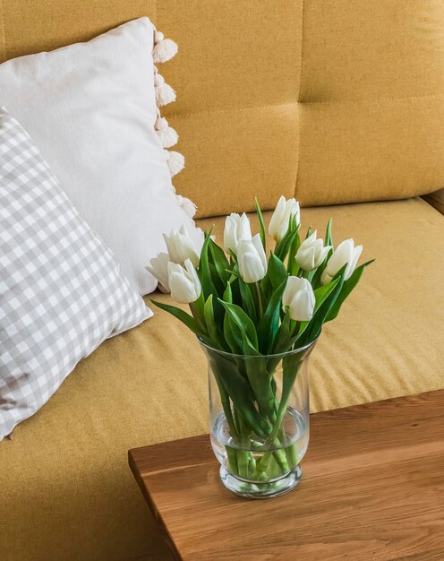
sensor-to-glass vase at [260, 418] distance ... 160 centimeters
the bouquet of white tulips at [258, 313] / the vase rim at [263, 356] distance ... 8 centimeters
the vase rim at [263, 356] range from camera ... 153 centimeters
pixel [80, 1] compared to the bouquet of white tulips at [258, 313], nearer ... The bouquet of white tulips at [258, 313]
